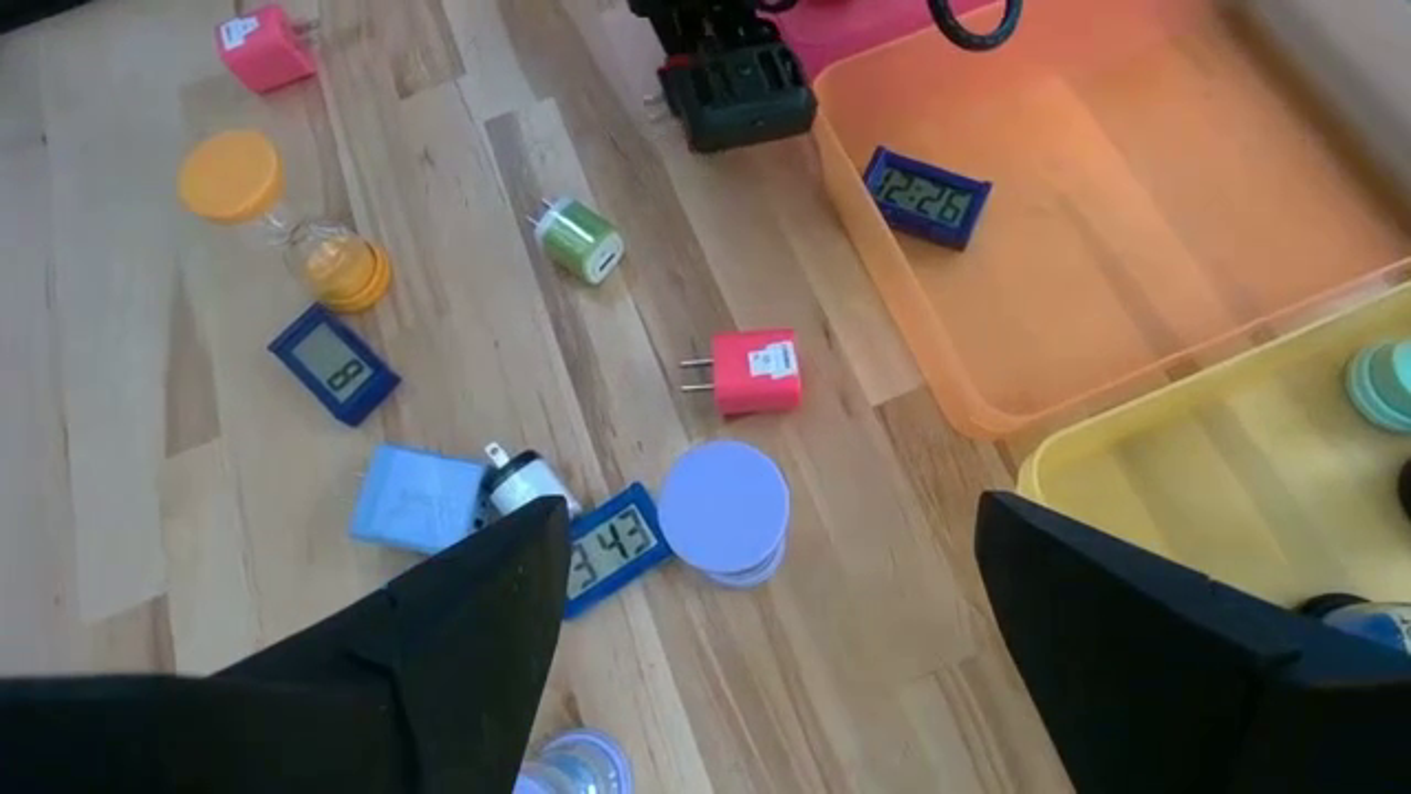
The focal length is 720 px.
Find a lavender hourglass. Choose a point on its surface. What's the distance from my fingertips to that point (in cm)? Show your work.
Where the fingertips would meet: at (787, 518), depth ≈ 10.9 cm
Lavender hourglass: at (724, 512), depth ≈ 23.5 cm
Forward = object depth − fingertip depth = 23.5 − 10.9 = 12.6 cm
Right of the fingertips ≈ -0.9 cm
Down from the fingertips ≈ 2.0 cm
Distance = √(forward² + right² + down²) = √(12.6² + (-0.9)² + 2.0²) = 12.8 cm
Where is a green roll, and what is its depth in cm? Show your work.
Position in the image: (578, 243)
Edge pixels: (542, 212), (615, 265)
Span in pixels = √((615 − 542)² + (265 − 212)²) = 90 px
Real span ≈ 4.5 cm
Depth = focal length × real span ÷ span in pixels = 720 × 4.5 ÷ 90 = 36.0 cm
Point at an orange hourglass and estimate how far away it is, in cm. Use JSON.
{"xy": [239, 181], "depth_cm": 30.0}
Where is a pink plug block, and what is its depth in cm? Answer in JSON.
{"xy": [759, 369], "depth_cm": 32.0}
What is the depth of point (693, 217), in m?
0.387
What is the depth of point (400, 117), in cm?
42.8
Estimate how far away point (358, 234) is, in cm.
40.4
